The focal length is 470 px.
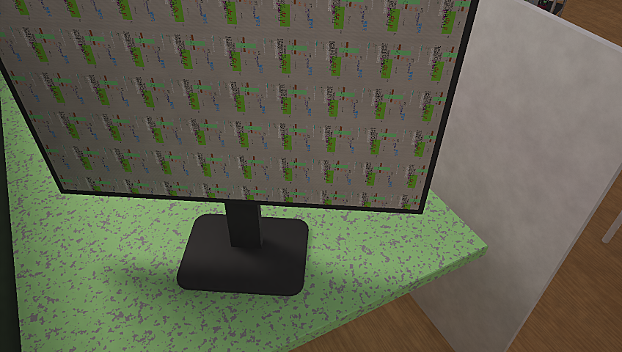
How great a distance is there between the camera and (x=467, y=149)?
4.236 feet

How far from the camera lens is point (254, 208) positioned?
774mm

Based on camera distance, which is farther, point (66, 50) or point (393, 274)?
point (393, 274)

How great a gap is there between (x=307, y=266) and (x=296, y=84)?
0.365m

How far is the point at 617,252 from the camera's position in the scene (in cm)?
203.5

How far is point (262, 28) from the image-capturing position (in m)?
0.547

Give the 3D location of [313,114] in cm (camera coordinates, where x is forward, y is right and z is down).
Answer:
(62.5, 0.3, -8.2)

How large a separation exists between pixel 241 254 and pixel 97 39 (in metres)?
0.429

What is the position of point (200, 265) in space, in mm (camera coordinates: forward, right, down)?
(817, -193, 156)

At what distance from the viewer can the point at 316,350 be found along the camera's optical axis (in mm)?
1685

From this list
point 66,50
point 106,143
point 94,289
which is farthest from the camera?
point 94,289

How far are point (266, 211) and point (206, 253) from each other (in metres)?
0.151

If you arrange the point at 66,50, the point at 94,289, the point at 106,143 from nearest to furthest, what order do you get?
the point at 66,50
the point at 106,143
the point at 94,289

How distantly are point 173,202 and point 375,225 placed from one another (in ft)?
1.337

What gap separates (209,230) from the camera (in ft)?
2.871

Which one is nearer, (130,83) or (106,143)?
(130,83)

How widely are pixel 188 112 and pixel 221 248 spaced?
0.302 meters

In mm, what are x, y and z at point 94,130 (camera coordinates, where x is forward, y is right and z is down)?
(668, -311, -66)

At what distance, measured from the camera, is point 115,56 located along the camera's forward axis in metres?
0.585

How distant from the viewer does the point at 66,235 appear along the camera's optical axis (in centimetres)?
87.4

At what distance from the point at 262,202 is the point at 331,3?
0.342 metres

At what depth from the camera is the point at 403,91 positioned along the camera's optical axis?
0.592 m
